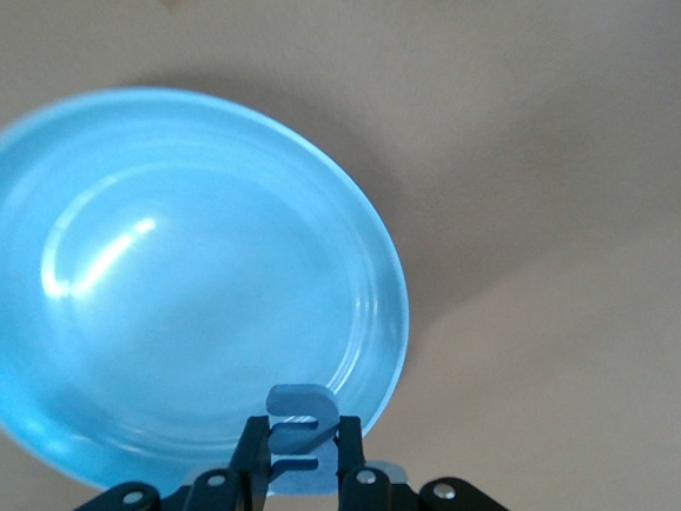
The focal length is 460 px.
the spot at pixel (312, 395) camera distance ... 14.3 cm
the spot at pixel (52, 353) observed depth ... 21.0 cm
d_depth(the spot at pixel (401, 340), the spot at pixel (311, 399)) ... 6.2 cm
straight-line distance the spot at pixel (639, 163) to the spot at pixel (322, 369) ... 17.2 cm
the spot at pixel (639, 163) camera range ... 20.2 cm
the spot at pixel (468, 154) depth from viewpoint ... 19.8 cm
measured depth of the spot at pixel (322, 369) ... 22.4 cm
